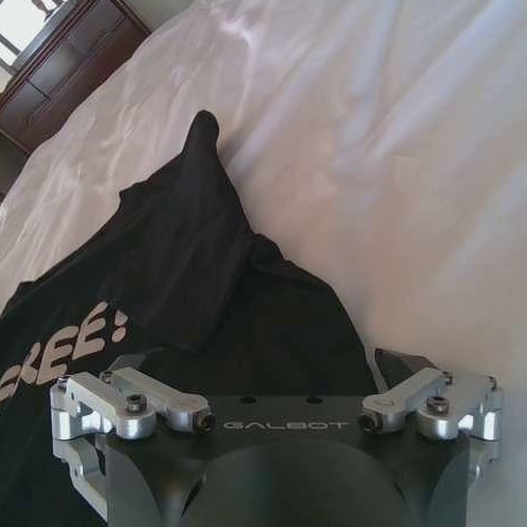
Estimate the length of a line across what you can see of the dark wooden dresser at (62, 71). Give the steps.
Physical span: about 108.9 cm
Edges: (3, 132), (127, 6)
Apparent span = sqrt((127 - 3)^2 + (132 - 6)^2) = 177 px
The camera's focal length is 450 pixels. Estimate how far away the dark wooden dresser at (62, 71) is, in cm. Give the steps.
Distance from the camera = focal length * physical span / apparent span = 450 * 108.9 / 177 = 276.9 cm
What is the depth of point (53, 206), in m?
0.777
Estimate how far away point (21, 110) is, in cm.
274.0
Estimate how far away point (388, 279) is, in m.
0.222
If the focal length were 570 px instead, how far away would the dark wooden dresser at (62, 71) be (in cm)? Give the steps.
Distance from the camera = focal length * physical span / apparent span = 570 * 108.9 / 177 = 350.7 cm
